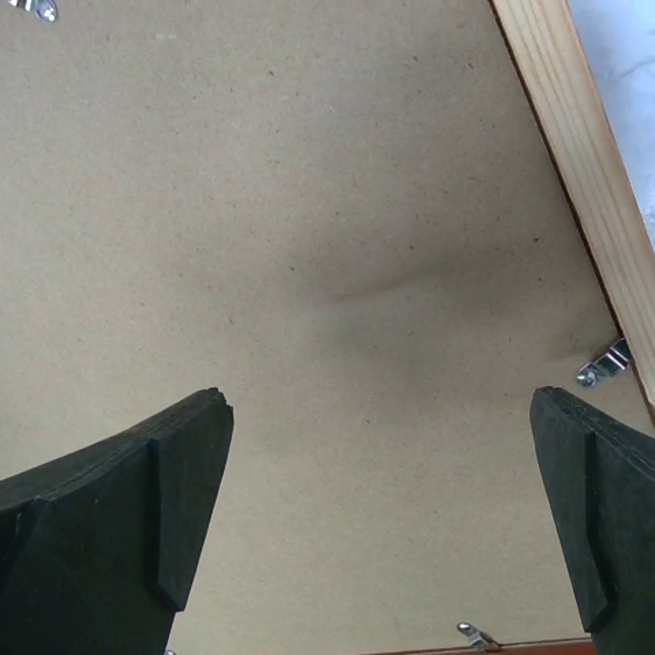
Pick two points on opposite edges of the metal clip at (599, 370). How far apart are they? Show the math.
True span: about 1.9 cm
Edges: (580, 385), (628, 349)
Span in the image = sqrt((628 - 580)^2 + (385 - 349)^2) = 60 px
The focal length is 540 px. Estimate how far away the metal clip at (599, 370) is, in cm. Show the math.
Depth = focal length * true span / span in the image = 540 * 1.9 / 60 = 17.1 cm
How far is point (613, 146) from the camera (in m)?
0.14
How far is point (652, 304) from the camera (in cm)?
15.2
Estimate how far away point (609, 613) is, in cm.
9.8
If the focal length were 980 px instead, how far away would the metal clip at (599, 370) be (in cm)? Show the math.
Depth = focal length * true span / span in the image = 980 * 1.9 / 60 = 31.0 cm
